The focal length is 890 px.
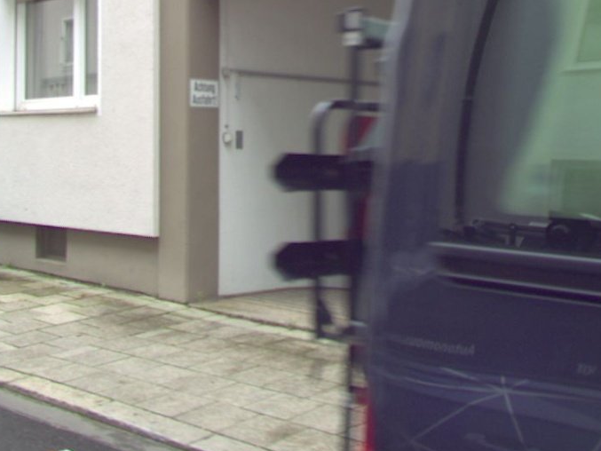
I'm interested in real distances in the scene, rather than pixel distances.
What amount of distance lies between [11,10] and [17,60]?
1.84 feet

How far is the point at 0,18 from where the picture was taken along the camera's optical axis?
987 cm

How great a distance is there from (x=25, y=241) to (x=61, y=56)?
2.12m

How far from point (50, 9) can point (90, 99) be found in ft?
5.91

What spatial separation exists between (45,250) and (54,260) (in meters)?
0.23

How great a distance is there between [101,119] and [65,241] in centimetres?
159

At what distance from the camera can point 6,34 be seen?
992cm

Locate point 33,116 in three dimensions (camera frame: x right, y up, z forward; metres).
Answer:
(-2.87, 1.14, 9.42)

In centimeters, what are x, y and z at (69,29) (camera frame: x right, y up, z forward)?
(-265, 218, 998)

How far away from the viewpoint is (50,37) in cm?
1025

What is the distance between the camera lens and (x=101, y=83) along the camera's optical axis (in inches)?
337

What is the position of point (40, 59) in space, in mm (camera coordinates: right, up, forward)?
(-3073, 1909, 10290)

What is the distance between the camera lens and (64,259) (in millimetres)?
9494

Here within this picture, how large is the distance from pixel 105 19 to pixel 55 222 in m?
2.16

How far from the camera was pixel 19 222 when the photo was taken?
973 cm

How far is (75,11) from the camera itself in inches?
391

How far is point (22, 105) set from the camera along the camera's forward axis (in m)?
10.0

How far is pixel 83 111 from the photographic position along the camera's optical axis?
30.2 ft
